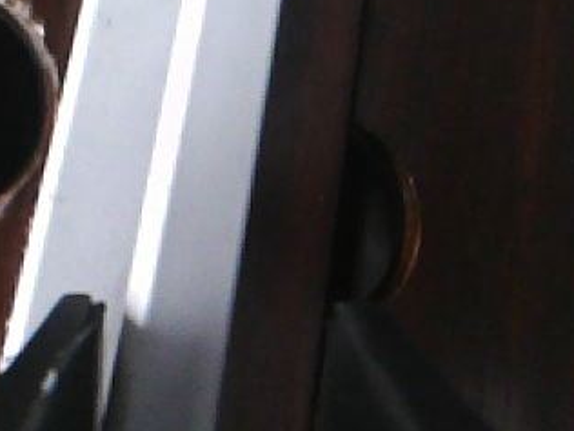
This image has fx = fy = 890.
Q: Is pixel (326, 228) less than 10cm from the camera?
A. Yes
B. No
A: B
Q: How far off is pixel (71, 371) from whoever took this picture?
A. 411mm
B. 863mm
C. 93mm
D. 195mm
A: C
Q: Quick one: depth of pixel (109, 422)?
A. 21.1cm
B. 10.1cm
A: B
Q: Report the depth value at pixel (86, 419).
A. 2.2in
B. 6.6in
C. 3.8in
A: C
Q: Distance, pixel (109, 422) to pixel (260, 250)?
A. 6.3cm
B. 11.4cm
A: A
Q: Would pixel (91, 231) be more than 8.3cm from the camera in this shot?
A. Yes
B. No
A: A
